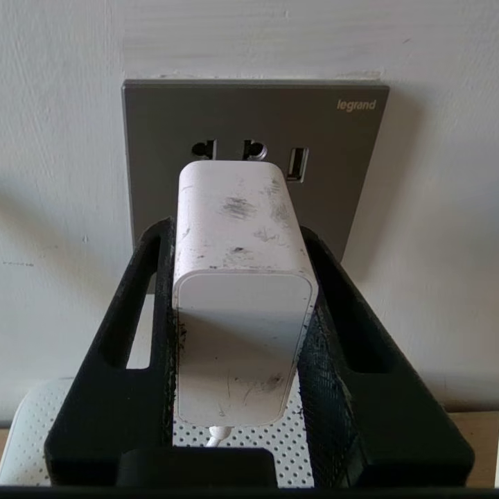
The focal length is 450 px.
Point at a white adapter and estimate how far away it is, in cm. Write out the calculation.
Position in the image: (243, 277)
Endpoints: (172, 297), (314, 301)
Apparent size = sqrt((314 - 172)**2 + (301 - 297)**2) = 142 px
Real size ~ 3.0 cm
Depth = focal length * real size / apparent size = 450 * 3.0 / 142 = 9.5 cm
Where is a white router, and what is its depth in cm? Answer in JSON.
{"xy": [35, 430], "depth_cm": 20.8}
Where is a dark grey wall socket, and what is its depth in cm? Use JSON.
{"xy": [254, 132], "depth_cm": 14.9}
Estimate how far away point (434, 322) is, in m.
0.22
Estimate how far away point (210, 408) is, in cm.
11.8
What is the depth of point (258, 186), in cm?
11.7
